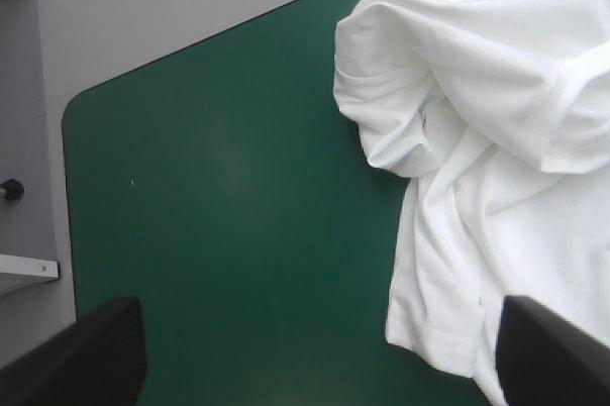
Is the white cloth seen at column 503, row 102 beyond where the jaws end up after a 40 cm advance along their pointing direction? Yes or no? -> no
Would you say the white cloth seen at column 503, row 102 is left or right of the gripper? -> From the hand's current position, the white cloth seen at column 503, row 102 is to the right.
